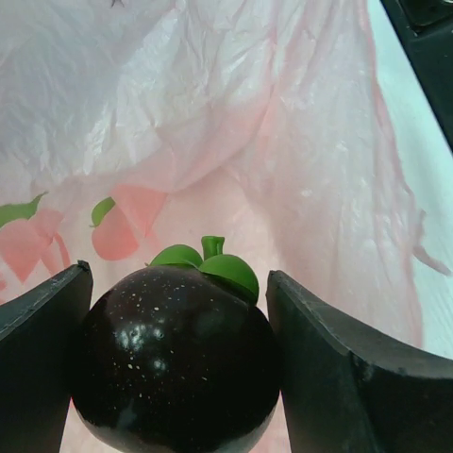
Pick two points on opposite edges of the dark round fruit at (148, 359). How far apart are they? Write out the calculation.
Physical size ≈ 5.8 cm
Opposite edges: (74, 359), (280, 359)
Size in the image = 280 - 74 = 206 px
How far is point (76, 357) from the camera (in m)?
0.114
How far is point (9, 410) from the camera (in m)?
0.084
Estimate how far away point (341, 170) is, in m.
0.192
